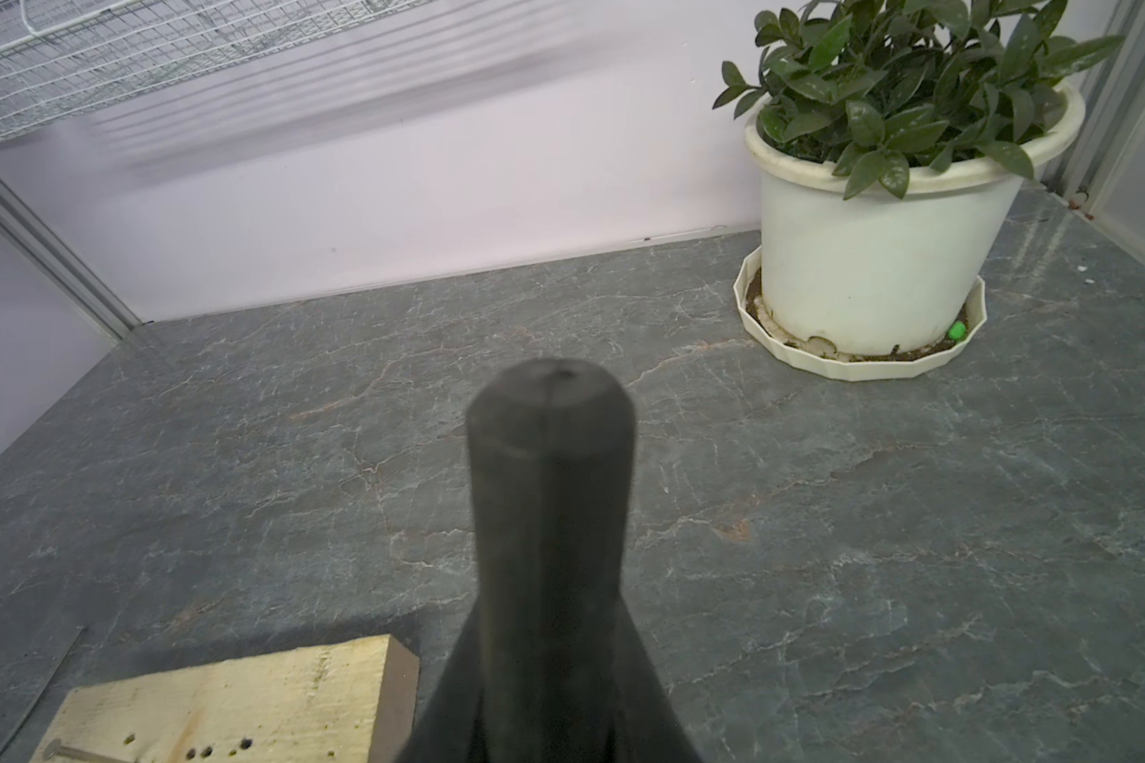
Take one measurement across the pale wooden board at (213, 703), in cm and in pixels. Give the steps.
Physical span ≈ 20.4 cm
Opposite edges: (63, 703), (414, 703)
Apparent span = 414 − 63 = 351 px
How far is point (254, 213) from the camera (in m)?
0.596
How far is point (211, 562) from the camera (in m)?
0.360
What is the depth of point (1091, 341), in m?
0.307
